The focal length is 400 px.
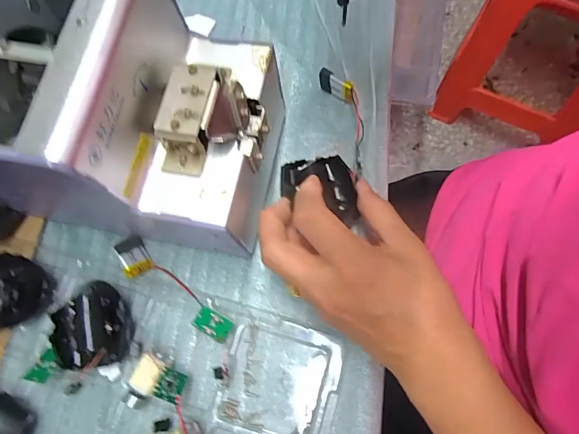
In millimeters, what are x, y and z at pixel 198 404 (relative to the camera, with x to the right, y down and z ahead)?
(-63, 129, 273)

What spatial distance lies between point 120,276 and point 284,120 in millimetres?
177

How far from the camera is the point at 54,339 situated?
28.1 centimetres

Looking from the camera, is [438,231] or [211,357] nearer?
[211,357]

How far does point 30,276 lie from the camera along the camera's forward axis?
0.297 metres

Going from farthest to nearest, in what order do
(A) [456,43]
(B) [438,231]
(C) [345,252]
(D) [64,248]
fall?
(A) [456,43] → (B) [438,231] → (D) [64,248] → (C) [345,252]

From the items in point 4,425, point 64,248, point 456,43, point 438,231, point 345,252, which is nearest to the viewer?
point 345,252

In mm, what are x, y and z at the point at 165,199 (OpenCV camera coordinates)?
(-72, -10, 238)

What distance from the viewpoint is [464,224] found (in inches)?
14.31

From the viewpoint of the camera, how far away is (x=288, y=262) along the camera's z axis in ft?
0.780

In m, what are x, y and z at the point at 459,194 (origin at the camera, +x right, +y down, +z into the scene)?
(0.169, -0.022, 0.398)

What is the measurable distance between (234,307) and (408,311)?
0.424ft

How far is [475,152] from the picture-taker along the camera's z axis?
106.3 cm

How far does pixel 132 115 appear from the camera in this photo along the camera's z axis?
9.51 inches

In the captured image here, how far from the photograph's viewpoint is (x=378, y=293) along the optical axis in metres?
0.218

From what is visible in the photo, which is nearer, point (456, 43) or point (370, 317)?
point (370, 317)

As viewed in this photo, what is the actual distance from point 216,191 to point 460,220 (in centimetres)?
24.3

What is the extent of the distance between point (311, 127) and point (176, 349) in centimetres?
20.0

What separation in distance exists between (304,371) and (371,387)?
0.153 feet

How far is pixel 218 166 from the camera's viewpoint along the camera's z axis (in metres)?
0.240

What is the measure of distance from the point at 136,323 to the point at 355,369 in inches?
6.31

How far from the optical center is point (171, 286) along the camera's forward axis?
0.985 feet

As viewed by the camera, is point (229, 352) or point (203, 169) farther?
point (229, 352)
